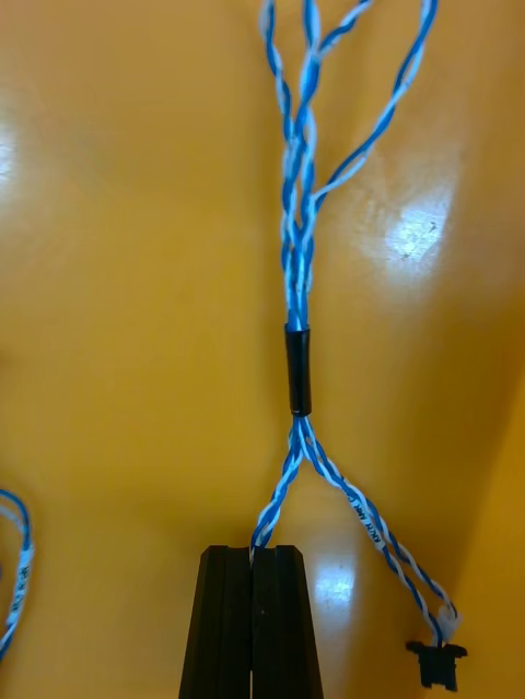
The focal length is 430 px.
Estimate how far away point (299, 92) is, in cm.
8.8
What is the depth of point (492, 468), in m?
0.112
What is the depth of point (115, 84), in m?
0.085
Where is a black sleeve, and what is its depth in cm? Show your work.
Location: (296, 370)
Opposite edges: (297, 330), (299, 416)
Size in the image = sqrt((299 - 297)^2 + (416 - 330)^2) = 86 px
Physical size: about 2.0 cm
Depth = focal length * physical size / size in the image = 430 * 2.0 / 86 = 10.0 cm
